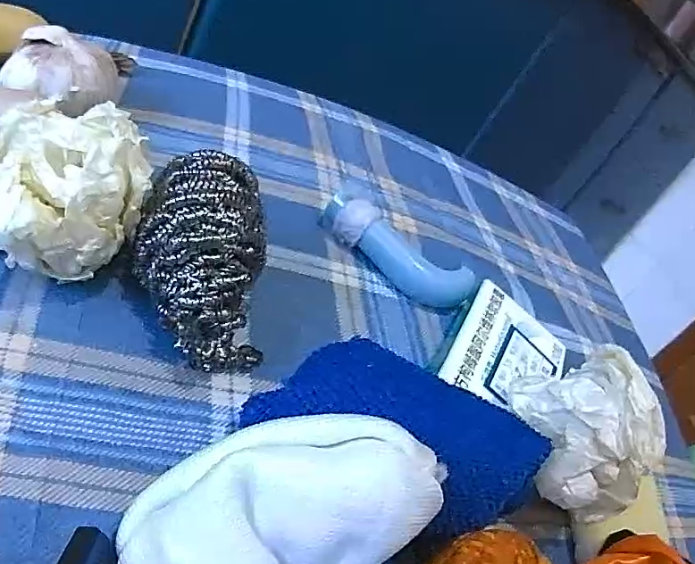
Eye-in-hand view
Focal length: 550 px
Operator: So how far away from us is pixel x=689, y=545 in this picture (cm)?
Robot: ~23.2 cm
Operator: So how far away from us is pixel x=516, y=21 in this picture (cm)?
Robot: ~67.1 cm
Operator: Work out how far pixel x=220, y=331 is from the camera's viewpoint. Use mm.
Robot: ~153 mm
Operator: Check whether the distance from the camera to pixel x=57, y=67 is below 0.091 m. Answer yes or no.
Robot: no
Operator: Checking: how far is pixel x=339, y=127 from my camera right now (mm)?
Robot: ~333 mm
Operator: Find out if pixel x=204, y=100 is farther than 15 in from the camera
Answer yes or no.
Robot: no
